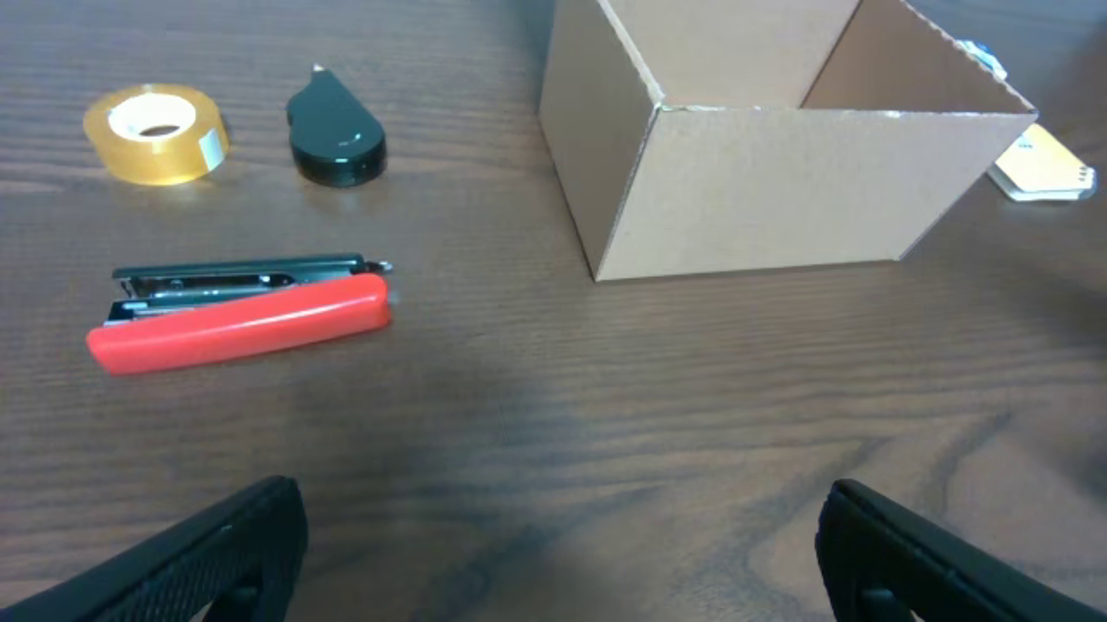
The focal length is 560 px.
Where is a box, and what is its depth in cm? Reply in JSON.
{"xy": [774, 128], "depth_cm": 21.3}
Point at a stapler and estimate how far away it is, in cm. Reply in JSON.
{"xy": [201, 313], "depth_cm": 20.6}
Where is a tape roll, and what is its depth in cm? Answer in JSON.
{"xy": [156, 132], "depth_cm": 26.8}
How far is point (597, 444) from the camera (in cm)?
22.6
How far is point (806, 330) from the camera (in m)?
0.283
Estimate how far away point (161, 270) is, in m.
0.222
